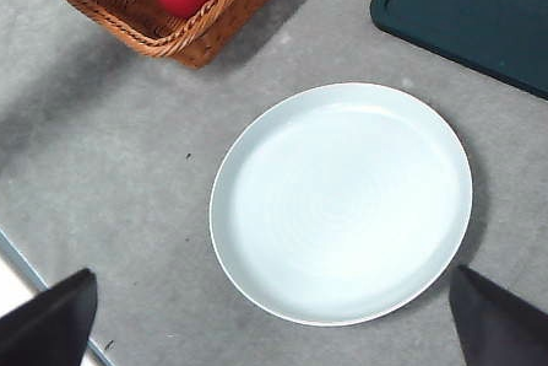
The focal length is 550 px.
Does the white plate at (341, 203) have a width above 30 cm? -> No.
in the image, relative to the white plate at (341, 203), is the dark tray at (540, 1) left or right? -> Right.
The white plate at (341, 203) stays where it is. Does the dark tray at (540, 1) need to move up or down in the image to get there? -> Down.
